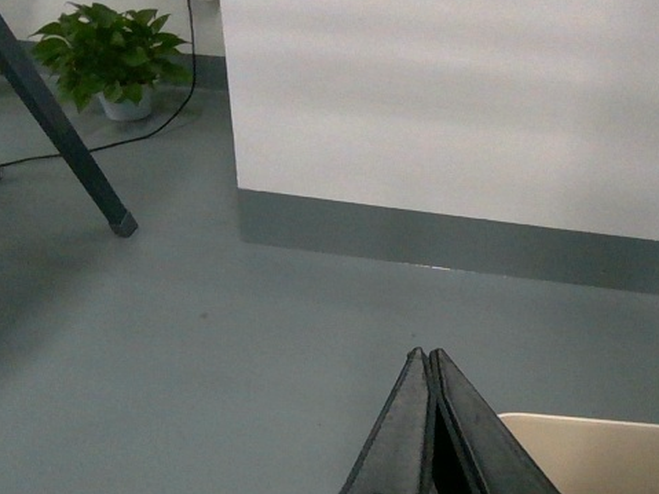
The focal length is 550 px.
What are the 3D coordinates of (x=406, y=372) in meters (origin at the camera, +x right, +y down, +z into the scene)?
(0.012, 0.020, 0.088)

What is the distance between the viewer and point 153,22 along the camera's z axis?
5.171 ft

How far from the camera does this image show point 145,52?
1.513 m

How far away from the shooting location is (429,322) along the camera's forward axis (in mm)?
940

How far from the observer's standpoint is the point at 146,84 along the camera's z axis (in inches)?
61.28

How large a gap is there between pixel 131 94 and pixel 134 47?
0.399 feet

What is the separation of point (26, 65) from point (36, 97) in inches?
1.86

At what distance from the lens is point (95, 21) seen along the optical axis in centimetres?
149.2

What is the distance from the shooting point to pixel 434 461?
79mm

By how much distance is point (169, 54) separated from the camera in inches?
63.76

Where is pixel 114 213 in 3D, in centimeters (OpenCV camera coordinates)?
(-41.7, -6.4, 110.3)

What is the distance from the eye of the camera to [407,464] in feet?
0.224

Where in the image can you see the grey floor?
[191, 366]
